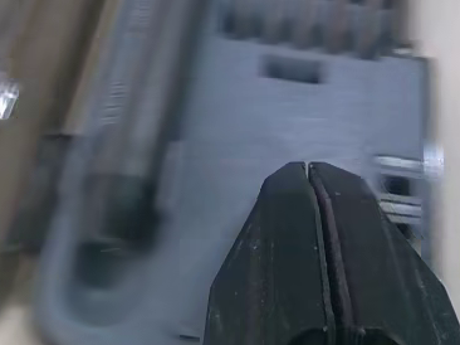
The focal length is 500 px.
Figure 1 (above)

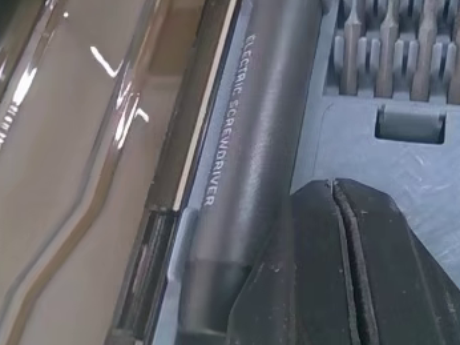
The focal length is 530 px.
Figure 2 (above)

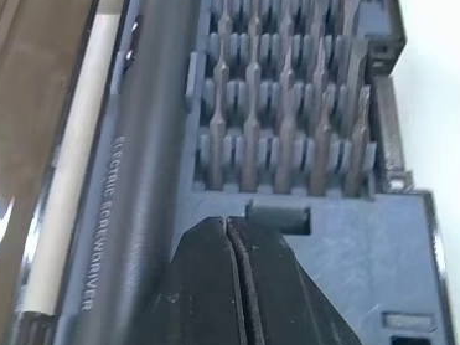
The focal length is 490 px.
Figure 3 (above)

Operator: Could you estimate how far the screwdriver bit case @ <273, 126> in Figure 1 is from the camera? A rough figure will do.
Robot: Roughly 11 centimeters.
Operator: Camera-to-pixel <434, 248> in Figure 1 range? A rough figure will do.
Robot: Roughly 10 centimeters.
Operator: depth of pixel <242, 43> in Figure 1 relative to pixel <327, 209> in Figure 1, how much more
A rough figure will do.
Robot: Roughly 4 centimeters.
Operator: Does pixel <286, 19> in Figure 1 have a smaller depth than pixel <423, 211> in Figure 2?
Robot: No.
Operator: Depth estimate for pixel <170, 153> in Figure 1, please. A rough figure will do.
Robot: Roughly 10 centimeters.
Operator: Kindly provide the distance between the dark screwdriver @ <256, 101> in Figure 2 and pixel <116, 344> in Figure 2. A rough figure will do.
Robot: Roughly 6 centimeters.
